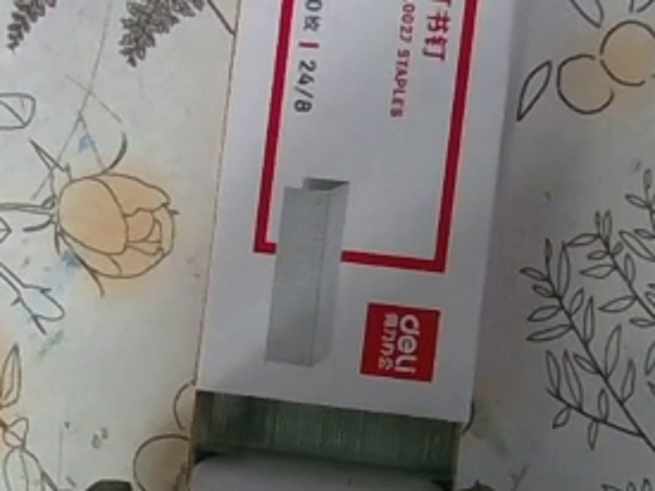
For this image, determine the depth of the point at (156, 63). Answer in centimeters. The depth is 16.1 cm.
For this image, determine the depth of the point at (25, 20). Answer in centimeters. The depth is 16.4 cm.
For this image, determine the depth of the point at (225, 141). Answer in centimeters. The depth is 15.9 cm.
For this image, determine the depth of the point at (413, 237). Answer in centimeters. The depth is 14.4 cm.
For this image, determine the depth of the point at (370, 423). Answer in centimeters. The depth is 14.4 cm.
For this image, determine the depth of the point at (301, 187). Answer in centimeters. The depth is 14.6 cm.
